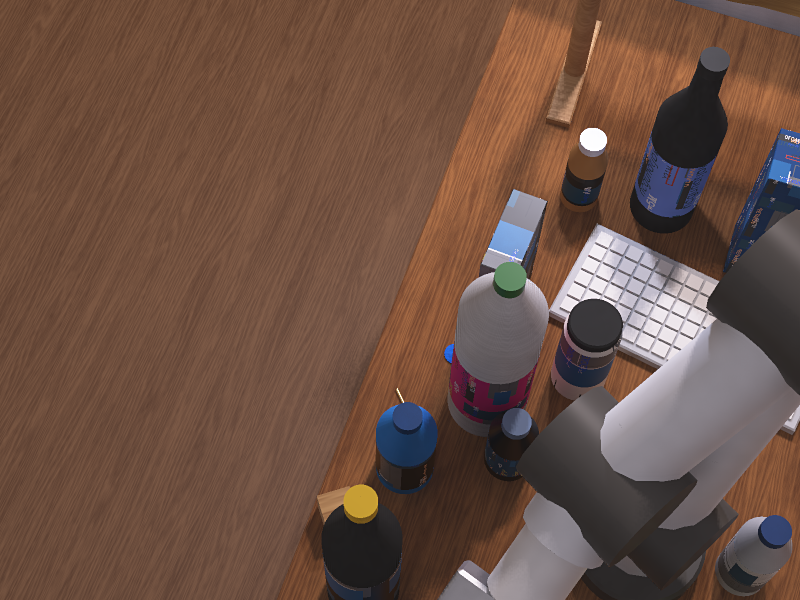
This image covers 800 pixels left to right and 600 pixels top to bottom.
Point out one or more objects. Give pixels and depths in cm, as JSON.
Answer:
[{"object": "jar", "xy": [586, 348], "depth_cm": 149.1}]

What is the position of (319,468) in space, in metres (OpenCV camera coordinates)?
(-0.133, 0.278, 2.393)

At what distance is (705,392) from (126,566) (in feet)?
4.592

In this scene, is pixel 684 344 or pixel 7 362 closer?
pixel 684 344

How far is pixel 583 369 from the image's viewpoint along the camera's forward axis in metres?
1.532

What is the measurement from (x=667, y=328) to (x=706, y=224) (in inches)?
6.15

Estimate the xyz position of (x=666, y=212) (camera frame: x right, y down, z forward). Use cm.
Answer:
(30.6, -10.0, 166.5)

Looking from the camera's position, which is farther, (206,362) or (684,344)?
(206,362)

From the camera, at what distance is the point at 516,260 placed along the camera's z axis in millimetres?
1494

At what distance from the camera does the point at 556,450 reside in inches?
48.01

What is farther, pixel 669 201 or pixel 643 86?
pixel 643 86

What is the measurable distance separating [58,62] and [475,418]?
1490mm

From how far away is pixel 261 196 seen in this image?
2610 millimetres

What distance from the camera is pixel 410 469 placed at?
1495 millimetres

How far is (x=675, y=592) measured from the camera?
4.896 ft

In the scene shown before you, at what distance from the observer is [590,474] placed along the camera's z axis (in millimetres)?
1208

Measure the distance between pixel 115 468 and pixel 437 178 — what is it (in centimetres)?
77.1

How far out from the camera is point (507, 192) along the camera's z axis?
1.731 meters
